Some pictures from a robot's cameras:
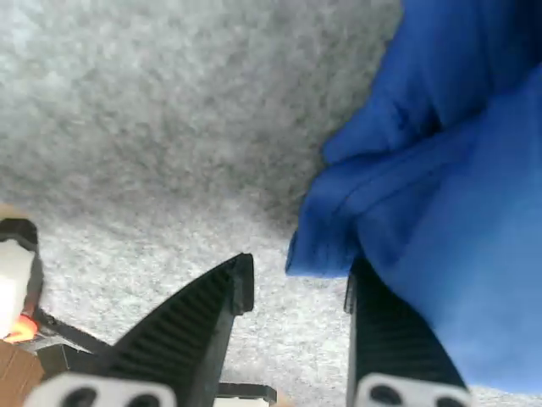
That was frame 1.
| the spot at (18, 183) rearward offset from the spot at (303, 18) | 35 millimetres. |
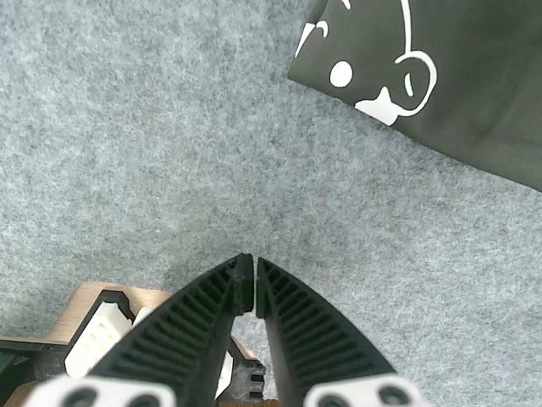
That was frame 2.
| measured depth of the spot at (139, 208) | 224 millimetres. |
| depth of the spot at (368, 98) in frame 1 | 96 millimetres. |
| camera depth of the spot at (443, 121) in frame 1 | 93 millimetres. |
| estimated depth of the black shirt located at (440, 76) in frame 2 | 180 millimetres. |
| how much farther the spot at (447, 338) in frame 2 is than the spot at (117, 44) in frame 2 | 76 millimetres. |
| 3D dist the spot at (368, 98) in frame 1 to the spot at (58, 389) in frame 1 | 91 millimetres. |
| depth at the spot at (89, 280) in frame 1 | 158 millimetres. |
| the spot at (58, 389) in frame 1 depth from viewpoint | 70 millimetres. |
